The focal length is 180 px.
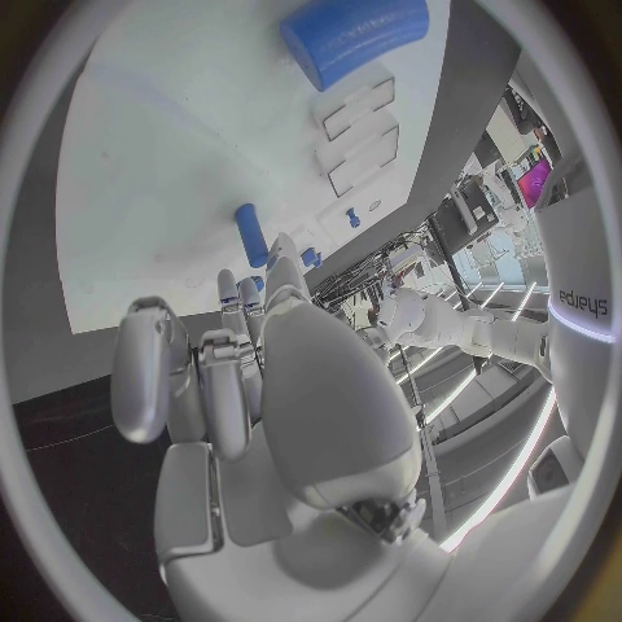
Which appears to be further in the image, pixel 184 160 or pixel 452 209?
pixel 452 209

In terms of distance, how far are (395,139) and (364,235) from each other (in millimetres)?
276

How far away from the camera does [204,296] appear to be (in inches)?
8.85

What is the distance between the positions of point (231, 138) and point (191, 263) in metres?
0.11

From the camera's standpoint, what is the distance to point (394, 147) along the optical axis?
4.41 inches

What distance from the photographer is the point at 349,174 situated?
5.05 inches

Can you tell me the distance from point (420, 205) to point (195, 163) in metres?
0.48

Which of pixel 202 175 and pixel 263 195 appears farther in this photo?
pixel 263 195

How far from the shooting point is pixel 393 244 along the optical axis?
587 mm

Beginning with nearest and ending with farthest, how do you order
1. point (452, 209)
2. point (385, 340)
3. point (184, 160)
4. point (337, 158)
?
point (184, 160)
point (337, 158)
point (385, 340)
point (452, 209)

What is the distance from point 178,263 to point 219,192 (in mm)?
77

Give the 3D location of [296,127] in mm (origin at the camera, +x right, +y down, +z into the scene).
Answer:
(-6, -93, 88)

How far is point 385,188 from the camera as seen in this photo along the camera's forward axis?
205mm

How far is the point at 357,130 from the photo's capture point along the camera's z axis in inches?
3.78

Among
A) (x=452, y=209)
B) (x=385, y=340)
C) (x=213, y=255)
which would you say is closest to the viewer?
(x=213, y=255)

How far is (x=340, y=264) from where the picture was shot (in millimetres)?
515

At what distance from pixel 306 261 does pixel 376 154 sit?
16.4 centimetres

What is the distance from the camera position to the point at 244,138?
0.08 meters

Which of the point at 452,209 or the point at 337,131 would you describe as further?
the point at 452,209

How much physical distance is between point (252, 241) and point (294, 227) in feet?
0.30

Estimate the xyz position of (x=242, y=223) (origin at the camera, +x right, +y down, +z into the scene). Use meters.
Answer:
(-0.047, -0.053, 0.122)

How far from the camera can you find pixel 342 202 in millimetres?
192

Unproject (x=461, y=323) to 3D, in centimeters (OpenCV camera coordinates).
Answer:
(42.9, 2.8, 36.3)
